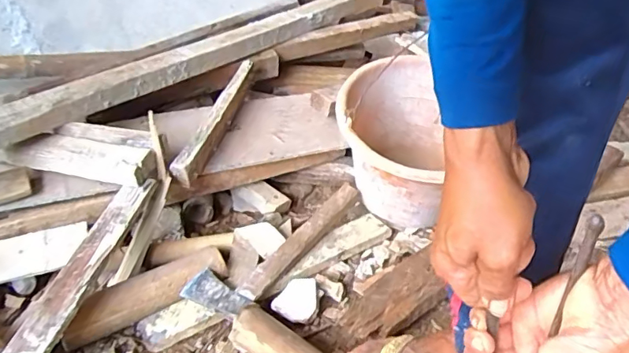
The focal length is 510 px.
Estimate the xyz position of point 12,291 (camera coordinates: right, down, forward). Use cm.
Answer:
(-46.5, 17.6, 78.2)

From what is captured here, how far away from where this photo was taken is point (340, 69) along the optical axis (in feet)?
3.91

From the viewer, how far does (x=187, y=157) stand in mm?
835

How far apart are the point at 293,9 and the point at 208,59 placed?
0.28m

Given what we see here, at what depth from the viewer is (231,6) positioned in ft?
3.82

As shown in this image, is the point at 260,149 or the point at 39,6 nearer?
the point at 260,149

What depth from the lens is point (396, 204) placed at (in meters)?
0.81

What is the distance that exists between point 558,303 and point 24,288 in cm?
75.8

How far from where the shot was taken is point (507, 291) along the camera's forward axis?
0.36 m

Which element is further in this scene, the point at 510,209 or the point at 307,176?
the point at 307,176

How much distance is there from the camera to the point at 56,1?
1.06 metres

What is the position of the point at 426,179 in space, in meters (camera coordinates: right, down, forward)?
(0.157, 0.004, 0.712)

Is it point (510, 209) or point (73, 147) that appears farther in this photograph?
point (73, 147)

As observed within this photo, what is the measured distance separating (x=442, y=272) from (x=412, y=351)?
0.23 meters

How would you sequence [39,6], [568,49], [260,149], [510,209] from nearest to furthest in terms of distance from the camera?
[510,209] → [568,49] → [260,149] → [39,6]

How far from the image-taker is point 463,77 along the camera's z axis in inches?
12.44

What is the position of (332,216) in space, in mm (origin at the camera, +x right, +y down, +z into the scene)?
(29, 65, 828)

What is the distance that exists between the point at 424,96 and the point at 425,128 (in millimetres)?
65

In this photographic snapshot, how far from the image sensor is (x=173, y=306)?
2.412 feet

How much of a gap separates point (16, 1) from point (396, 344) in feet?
3.33

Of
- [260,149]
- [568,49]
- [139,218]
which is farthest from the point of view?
[260,149]

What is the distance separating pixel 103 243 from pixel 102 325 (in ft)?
0.37

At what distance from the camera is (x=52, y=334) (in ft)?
2.06
